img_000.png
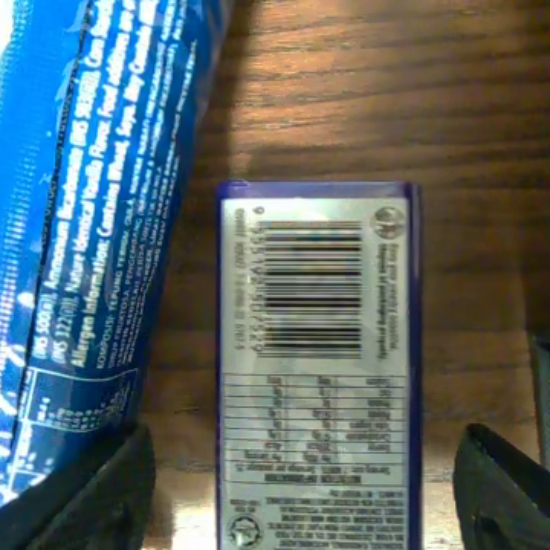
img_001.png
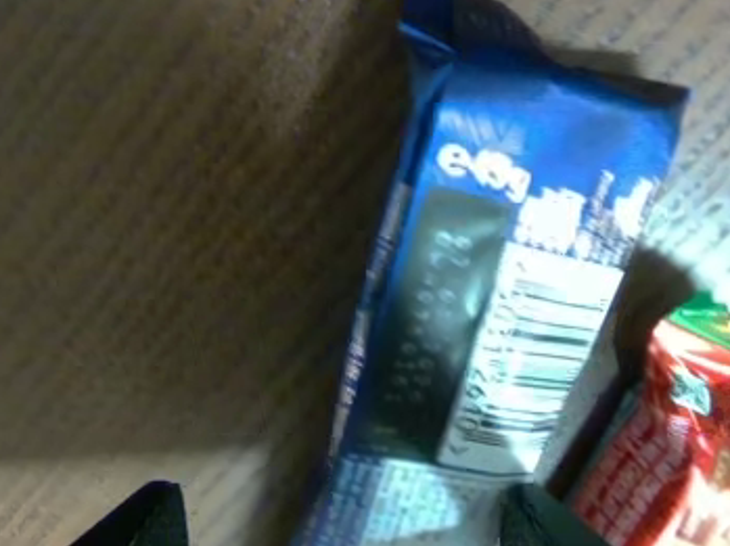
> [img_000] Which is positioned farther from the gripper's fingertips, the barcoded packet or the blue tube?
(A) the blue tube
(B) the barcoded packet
A
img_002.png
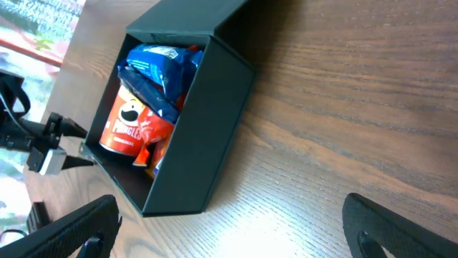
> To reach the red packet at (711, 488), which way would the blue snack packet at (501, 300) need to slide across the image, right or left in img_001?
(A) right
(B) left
A
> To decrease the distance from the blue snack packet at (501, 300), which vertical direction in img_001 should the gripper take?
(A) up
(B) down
A
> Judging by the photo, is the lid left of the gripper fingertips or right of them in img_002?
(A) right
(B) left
B
